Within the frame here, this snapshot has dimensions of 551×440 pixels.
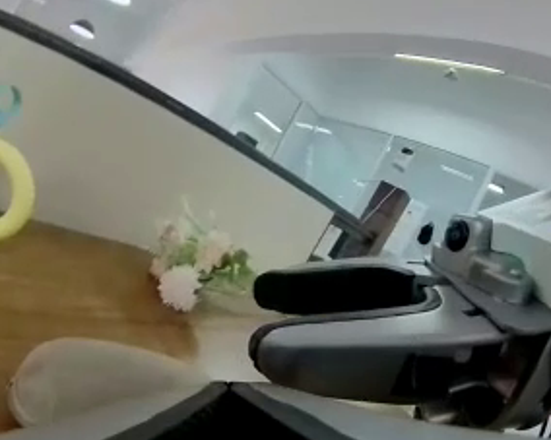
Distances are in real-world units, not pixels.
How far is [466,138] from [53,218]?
11.807 ft

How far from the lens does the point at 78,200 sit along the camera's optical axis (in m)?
0.416

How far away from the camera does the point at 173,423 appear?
0.067 meters

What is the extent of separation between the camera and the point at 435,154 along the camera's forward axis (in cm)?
316.8

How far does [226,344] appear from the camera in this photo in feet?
1.213

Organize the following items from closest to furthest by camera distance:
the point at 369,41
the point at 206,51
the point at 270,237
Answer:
the point at 270,237 < the point at 369,41 < the point at 206,51

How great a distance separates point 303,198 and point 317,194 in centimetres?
6.7

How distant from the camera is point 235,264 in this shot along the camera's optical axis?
41.8cm

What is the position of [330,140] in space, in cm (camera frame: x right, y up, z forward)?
(77.1, 109.4, 401.3)

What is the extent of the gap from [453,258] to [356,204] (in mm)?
3537

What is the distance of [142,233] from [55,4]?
19.870 ft

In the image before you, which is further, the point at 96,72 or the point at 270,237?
the point at 270,237

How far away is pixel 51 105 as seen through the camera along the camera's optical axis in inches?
13.68

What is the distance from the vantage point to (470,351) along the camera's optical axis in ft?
0.311

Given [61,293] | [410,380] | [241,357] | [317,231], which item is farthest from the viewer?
[317,231]

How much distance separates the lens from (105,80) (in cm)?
39.4

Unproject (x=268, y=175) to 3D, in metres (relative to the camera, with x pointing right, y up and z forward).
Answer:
(-0.015, 0.109, 0.710)

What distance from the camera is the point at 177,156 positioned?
525 millimetres

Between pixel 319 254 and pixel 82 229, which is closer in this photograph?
pixel 82 229

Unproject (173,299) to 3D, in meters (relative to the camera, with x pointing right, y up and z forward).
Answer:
(-0.138, -0.110, 0.374)

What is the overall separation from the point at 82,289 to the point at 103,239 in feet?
0.596

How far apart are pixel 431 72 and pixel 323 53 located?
1.560 meters
